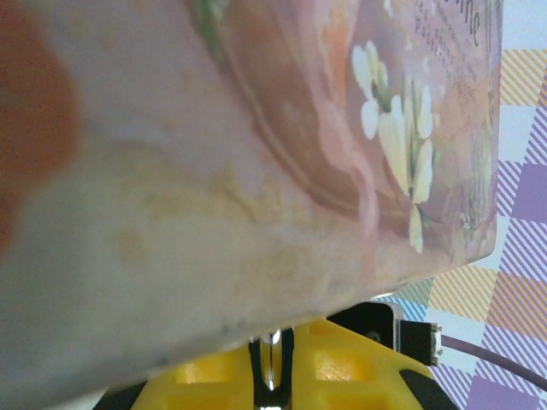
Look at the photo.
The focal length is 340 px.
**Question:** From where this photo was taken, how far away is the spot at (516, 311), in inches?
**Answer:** around 20.6 in

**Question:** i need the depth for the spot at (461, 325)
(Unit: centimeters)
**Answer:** around 55.5 cm

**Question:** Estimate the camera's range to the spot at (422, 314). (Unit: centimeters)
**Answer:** around 57.9 cm

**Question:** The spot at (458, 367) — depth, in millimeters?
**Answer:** around 553 mm

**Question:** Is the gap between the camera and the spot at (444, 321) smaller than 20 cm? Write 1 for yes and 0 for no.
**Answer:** 0

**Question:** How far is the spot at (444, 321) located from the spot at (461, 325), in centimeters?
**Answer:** around 2.4 cm

